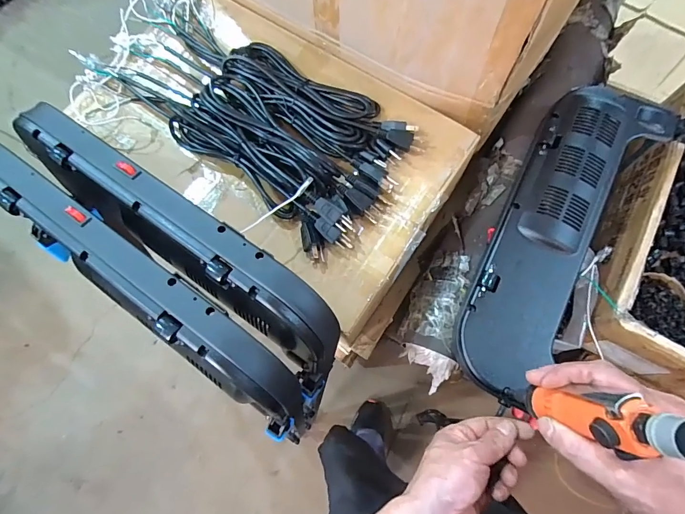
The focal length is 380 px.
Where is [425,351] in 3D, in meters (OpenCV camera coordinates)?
(0.118, 0.135, 0.540)

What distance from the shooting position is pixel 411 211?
51.2 centimetres

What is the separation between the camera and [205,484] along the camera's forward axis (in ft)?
4.138

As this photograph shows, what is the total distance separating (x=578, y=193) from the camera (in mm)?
520

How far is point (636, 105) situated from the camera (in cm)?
56.2

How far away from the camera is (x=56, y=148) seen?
1.380 feet

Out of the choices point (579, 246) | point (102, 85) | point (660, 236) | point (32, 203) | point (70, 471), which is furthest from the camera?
point (70, 471)

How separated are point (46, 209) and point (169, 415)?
3.671 feet

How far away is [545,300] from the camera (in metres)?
0.498

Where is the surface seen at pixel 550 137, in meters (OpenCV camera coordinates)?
(0.301, -0.173, 0.550)

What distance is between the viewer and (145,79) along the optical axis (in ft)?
1.888

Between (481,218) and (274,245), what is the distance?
314 millimetres

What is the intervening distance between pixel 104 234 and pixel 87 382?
51.59 inches

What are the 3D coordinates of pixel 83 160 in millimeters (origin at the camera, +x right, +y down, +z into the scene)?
(-280, -104, 411)

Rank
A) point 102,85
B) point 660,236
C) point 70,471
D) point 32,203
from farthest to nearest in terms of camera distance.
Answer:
1. point 70,471
2. point 660,236
3. point 102,85
4. point 32,203

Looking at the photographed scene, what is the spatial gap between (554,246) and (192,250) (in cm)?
45.4

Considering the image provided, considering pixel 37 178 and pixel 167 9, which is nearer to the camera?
pixel 37 178

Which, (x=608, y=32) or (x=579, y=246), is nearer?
(x=579, y=246)

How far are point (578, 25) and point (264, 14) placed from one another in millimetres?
551

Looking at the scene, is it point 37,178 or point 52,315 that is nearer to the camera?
point 37,178

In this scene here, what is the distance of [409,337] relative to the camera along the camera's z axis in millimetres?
557

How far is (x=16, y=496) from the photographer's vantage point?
49.37 inches

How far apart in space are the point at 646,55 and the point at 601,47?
1.272m
